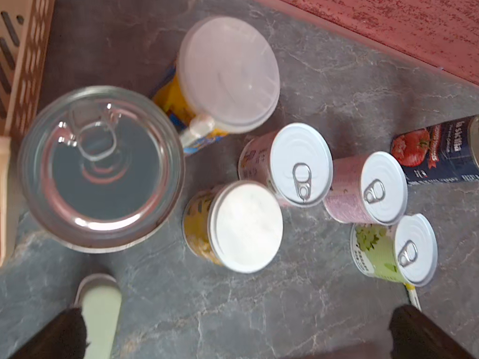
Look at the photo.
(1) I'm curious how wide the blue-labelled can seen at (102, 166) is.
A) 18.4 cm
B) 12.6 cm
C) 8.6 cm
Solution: C
